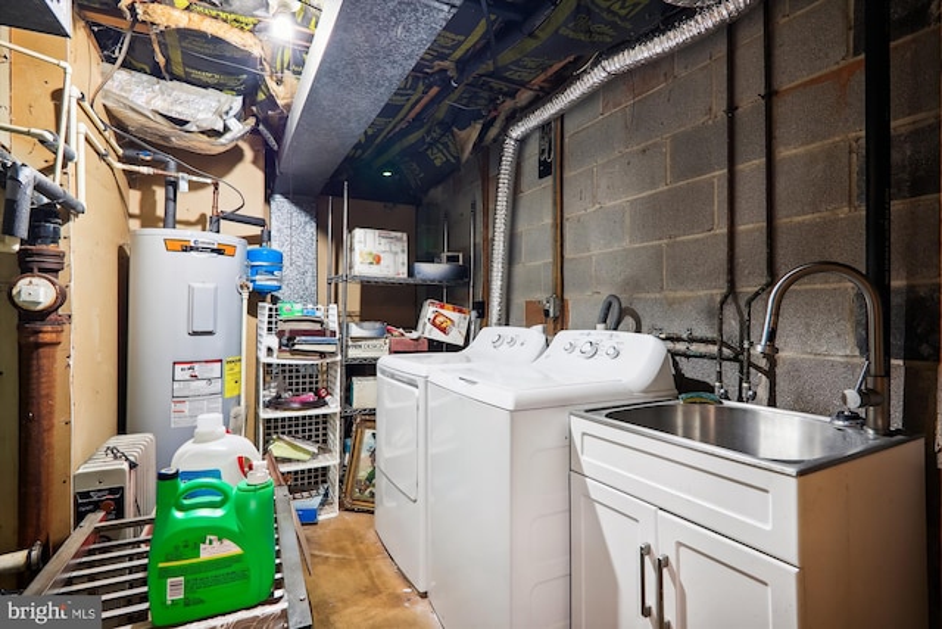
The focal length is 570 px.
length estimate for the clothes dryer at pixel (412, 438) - 1.10 metres
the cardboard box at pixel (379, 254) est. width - 0.37 metres
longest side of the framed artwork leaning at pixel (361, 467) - 0.56 metres
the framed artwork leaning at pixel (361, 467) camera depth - 3.36 metres
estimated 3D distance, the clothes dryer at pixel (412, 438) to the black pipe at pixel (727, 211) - 1.54 metres
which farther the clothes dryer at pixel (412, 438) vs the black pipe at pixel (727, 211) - the clothes dryer
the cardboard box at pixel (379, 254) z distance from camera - 3.56 metres
